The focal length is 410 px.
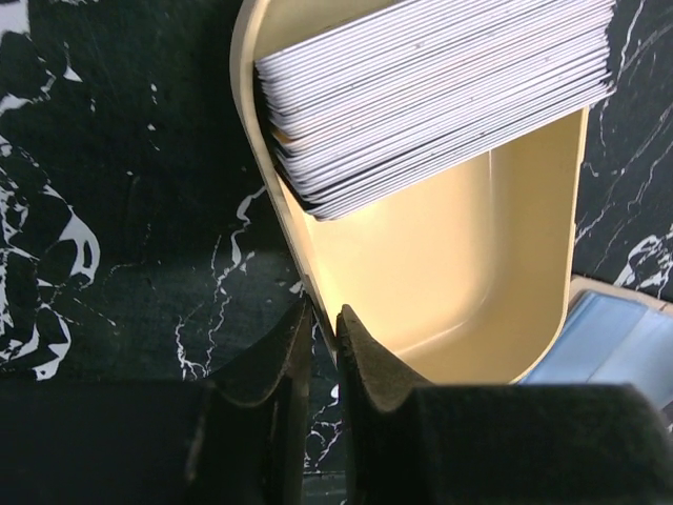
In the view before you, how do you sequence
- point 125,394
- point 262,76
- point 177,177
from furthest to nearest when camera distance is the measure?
point 177,177, point 262,76, point 125,394

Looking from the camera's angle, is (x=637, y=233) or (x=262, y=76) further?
(x=637, y=233)

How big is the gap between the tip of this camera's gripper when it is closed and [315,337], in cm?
5.8

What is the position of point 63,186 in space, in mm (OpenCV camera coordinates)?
(-87, -23, 134)

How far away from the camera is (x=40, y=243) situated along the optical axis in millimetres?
141

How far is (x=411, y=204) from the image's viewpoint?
0.556ft

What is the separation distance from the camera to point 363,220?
164 millimetres

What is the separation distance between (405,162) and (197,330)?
0.123 meters

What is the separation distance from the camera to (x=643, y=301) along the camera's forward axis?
0.898ft

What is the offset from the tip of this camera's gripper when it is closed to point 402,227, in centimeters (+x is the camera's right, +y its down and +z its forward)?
(3.3, -3.0, 2.4)

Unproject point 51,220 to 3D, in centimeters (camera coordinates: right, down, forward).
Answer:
(-9.4, -1.2, 13.8)

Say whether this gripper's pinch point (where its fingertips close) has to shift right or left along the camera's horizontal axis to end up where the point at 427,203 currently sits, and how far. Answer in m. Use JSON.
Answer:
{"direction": "right", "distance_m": 0.043}

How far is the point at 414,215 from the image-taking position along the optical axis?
172 mm

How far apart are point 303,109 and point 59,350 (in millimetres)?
146

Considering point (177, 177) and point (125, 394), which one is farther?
point (177, 177)

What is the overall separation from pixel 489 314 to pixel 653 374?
0.703 ft

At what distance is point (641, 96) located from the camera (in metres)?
0.187

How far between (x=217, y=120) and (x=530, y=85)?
9.5 cm

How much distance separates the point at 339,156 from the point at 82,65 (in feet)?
0.277

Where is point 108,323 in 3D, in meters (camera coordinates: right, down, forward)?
(-0.089, 0.027, 0.165)

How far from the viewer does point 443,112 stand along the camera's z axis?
9.9 centimetres

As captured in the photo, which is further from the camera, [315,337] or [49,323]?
[315,337]

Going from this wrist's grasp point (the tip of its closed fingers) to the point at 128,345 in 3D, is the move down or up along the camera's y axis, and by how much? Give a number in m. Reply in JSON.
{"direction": "down", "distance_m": 0.019}

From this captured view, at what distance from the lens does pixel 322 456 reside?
0.259 m

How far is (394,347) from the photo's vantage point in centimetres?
20.7

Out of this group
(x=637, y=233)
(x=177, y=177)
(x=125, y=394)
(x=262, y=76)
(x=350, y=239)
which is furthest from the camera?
(x=637, y=233)

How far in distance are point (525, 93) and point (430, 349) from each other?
5.45 inches
